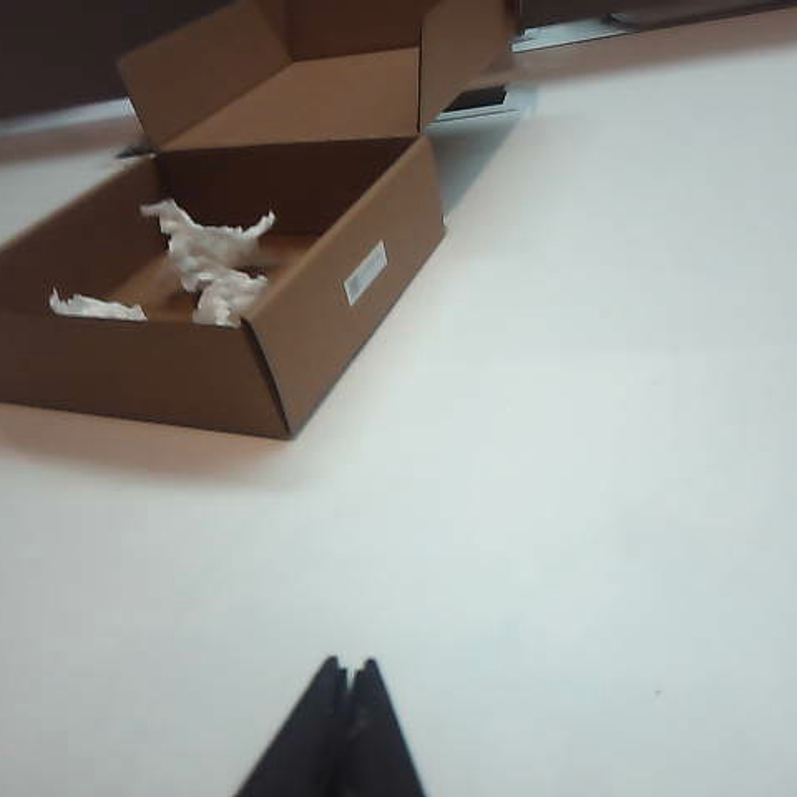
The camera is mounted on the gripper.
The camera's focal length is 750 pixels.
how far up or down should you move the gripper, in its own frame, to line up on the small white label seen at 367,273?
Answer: Down 59 mm.
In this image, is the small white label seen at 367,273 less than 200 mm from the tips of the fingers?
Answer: No.
